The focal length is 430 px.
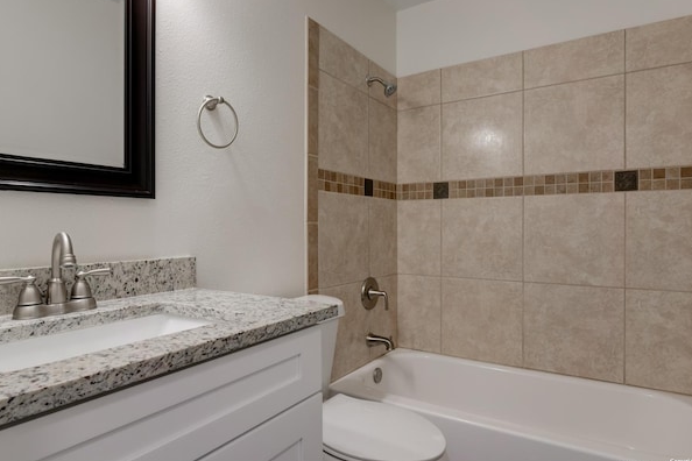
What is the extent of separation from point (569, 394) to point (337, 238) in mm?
1327

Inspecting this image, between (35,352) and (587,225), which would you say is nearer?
(35,352)

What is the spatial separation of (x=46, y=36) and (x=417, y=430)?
1601 millimetres

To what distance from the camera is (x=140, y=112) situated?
1199mm

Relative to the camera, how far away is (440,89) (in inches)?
96.3

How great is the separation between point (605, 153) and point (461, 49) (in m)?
0.95

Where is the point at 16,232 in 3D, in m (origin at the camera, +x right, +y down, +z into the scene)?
(-0.75, 0.00, 0.97)

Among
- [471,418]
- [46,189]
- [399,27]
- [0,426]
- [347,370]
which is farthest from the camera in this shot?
[399,27]

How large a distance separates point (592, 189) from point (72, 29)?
7.02 feet

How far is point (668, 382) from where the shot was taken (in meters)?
1.92

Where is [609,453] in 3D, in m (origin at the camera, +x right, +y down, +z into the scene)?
(0.89, 0.75, 1.46)

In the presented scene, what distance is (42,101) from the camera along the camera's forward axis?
102cm

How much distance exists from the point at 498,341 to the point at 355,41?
5.77ft

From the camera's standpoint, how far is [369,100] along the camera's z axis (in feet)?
7.57

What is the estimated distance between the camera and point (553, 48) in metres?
2.13

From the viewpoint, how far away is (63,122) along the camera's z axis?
3.48 feet

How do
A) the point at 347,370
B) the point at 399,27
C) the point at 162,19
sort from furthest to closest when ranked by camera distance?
the point at 399,27, the point at 347,370, the point at 162,19

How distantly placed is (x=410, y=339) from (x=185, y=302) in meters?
1.73

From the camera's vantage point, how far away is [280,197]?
1.73 m

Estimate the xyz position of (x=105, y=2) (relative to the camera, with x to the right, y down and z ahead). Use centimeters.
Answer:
(-64, -61, 113)

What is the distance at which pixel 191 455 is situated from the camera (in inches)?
29.1

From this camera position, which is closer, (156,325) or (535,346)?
(156,325)

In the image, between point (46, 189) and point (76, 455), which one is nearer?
point (76, 455)
